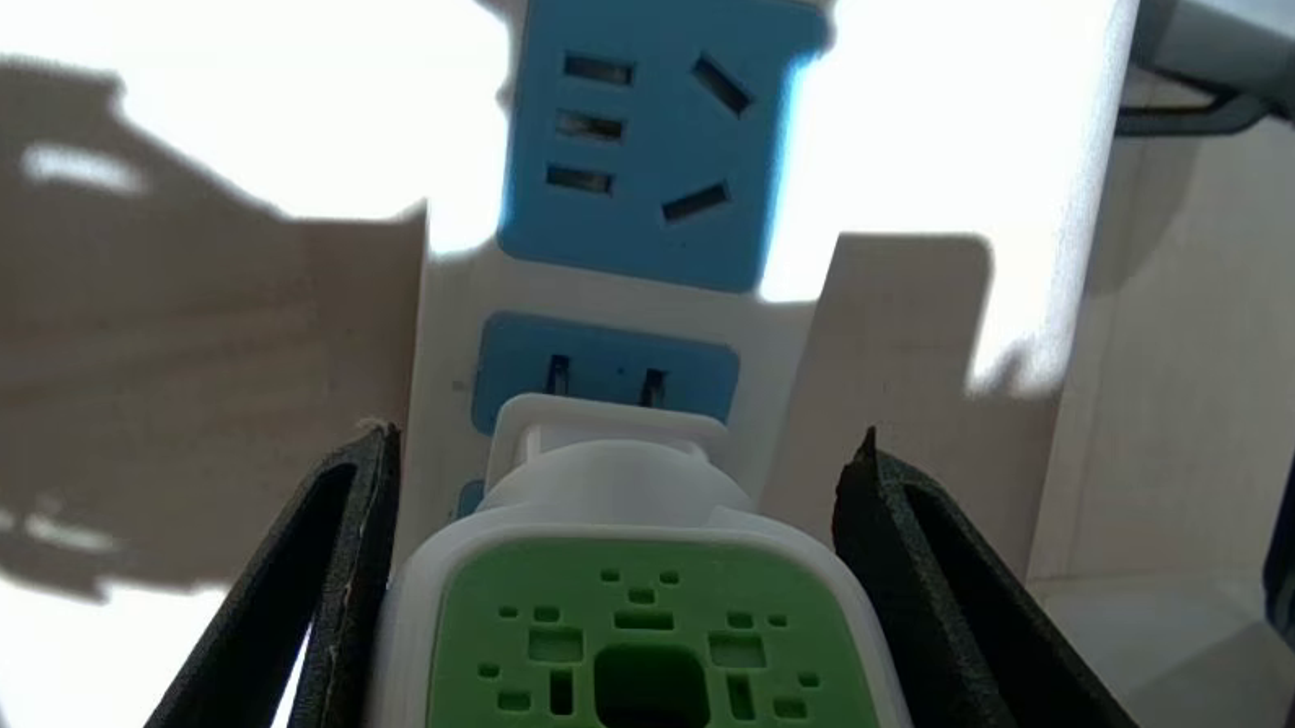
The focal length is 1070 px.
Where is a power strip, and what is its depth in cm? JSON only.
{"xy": [652, 126], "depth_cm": 12.5}
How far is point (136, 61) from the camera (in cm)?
14.8
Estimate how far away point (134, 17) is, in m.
0.14
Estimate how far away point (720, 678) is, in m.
0.09
